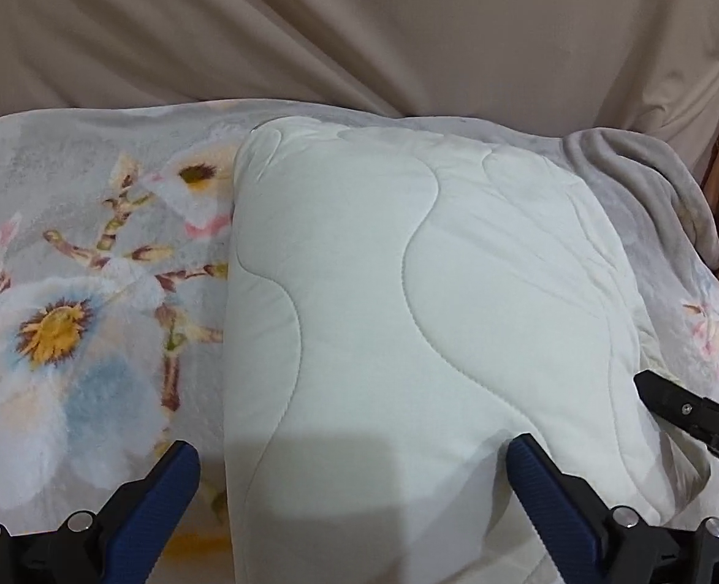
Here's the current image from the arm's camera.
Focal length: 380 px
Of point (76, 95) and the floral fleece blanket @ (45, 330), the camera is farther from point (76, 95).
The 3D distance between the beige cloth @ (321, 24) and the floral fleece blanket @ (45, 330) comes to 40.6 centimetres.
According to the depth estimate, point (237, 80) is 39.1 centimetres from the camera.
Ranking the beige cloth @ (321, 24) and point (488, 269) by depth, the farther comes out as the beige cloth @ (321, 24).
